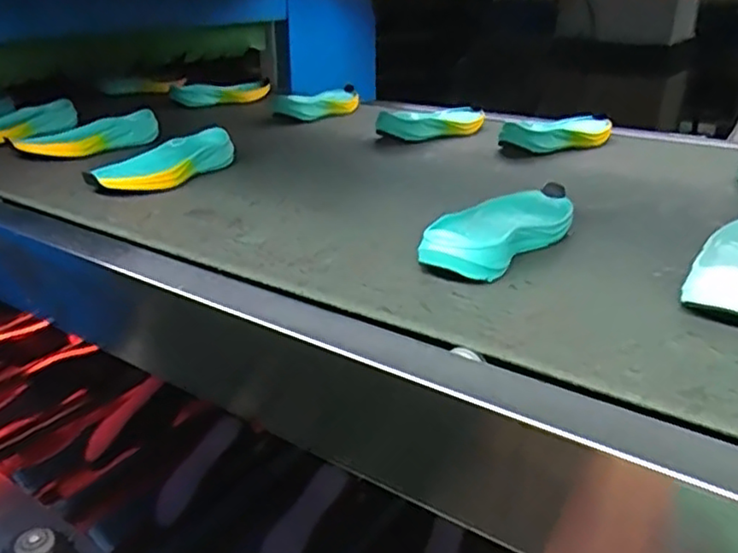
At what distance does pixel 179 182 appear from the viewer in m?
0.78

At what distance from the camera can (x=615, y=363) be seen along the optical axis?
0.42 metres

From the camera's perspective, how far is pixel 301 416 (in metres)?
0.71

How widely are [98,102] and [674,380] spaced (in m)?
1.21

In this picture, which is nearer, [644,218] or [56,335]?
[644,218]

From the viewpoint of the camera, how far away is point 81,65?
1111 millimetres

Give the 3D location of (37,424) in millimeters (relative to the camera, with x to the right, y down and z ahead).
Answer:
(-596, 266, 1198)

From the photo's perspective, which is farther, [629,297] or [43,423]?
[43,423]

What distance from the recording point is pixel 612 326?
18.49 inches

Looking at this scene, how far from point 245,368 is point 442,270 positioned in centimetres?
27.5

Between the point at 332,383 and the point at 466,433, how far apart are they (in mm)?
168

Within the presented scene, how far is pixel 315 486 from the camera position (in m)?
0.89

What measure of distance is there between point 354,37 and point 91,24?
703 millimetres

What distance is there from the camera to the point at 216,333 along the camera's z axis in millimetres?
726

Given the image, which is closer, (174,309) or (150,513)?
(174,309)

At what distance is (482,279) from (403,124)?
0.52m

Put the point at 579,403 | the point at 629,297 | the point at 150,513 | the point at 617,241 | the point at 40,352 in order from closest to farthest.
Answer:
the point at 579,403 < the point at 629,297 < the point at 617,241 < the point at 150,513 < the point at 40,352

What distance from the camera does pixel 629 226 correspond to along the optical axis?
64.8 centimetres

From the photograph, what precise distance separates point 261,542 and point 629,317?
0.59 metres

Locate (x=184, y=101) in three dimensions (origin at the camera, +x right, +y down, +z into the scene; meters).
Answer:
(-0.349, -0.332, 1.267)

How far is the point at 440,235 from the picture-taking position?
52.5 centimetres

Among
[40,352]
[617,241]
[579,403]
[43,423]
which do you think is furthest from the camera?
[40,352]

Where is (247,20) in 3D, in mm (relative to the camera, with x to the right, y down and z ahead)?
(-236, -496, 1293)
